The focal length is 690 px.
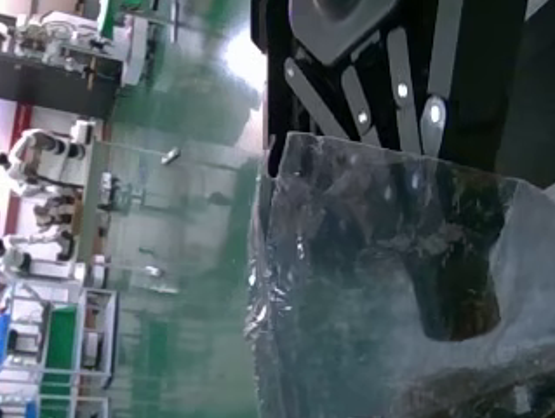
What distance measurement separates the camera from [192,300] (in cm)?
422.3

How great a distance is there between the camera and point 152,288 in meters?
5.202

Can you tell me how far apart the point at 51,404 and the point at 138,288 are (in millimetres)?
1448

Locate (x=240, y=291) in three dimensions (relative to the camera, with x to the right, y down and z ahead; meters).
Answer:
(-0.185, 0.424, 3.456)

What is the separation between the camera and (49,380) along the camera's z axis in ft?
19.795

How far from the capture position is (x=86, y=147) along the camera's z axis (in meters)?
4.694

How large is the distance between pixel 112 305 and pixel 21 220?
166.6cm

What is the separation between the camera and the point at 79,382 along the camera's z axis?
19.749 ft

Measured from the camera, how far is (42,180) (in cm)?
477.3

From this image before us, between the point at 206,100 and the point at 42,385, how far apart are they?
3102 mm

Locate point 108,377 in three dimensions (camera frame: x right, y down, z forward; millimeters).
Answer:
(-1511, 1504, 5987)

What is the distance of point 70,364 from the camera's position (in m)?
5.988

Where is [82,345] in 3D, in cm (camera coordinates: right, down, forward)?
(-178.0, 125.0, 613.7)

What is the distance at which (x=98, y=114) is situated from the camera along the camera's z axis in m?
7.591

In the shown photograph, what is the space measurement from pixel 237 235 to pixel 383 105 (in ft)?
11.206

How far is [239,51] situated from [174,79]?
1.590 m

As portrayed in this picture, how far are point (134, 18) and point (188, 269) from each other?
291.9 cm

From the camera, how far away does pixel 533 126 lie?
1.489ft
